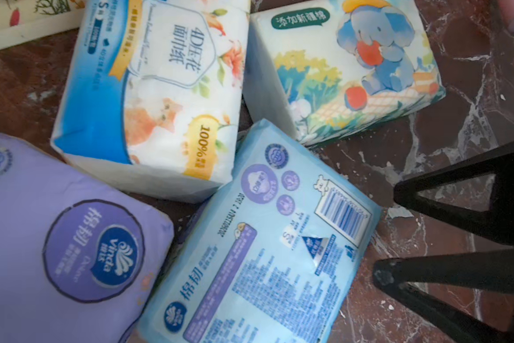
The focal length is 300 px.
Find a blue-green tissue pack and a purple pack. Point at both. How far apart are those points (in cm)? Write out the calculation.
Blue-green tissue pack: at (260, 269), depth ~ 16.2 cm
Purple pack: at (14, 300), depth ~ 13.0 cm
Difference across the image ~ 11.3 cm
Depth difference = 16.2 - 13.0 = 3.2 cm
Distance = sqrt(difference across the image**2 + depth difference**2) = sqrt(11.3**2 + 3.2**2) = 11.7 cm
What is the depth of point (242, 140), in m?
0.200
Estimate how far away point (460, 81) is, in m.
0.316
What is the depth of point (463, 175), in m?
0.203
